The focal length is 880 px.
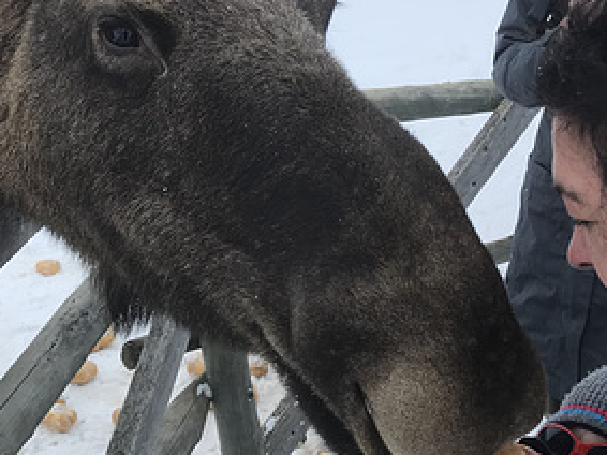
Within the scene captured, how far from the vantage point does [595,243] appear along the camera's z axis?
1.76m

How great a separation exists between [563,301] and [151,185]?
7.58 feet

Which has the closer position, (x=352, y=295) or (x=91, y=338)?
(x=352, y=295)

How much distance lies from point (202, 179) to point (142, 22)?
1.41 ft

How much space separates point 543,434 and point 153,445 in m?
1.69

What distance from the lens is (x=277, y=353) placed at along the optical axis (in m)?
2.16

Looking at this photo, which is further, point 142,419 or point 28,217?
point 142,419

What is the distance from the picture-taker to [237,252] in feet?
7.04

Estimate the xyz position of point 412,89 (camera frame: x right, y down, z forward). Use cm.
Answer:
(62, -80, 506)

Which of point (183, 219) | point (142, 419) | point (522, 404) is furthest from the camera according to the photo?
point (142, 419)

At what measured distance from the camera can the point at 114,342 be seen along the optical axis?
6.31m

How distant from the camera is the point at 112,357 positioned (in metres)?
6.21

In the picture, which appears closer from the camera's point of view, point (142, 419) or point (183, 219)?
point (183, 219)

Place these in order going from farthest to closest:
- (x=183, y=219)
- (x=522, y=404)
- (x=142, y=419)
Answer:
(x=142, y=419) > (x=183, y=219) > (x=522, y=404)

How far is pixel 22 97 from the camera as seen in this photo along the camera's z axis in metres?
2.39

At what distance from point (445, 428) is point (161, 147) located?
3.11 feet

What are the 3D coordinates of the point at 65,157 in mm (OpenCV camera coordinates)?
(-647, -189, 2352)

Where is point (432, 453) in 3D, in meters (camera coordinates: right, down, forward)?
(0.25, 0.44, 1.83)

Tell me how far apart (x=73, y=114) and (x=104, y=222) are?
303mm

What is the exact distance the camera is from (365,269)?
1928 millimetres

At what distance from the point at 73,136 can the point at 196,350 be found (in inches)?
154

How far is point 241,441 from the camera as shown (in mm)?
4062

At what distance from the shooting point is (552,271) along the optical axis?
3942 mm
